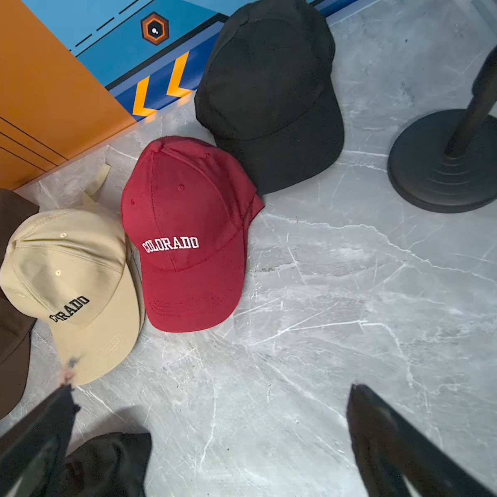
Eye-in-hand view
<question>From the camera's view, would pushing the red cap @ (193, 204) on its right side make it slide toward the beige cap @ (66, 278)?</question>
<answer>yes</answer>
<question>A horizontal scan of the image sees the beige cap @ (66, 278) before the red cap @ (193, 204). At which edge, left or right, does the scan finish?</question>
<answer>right</answer>
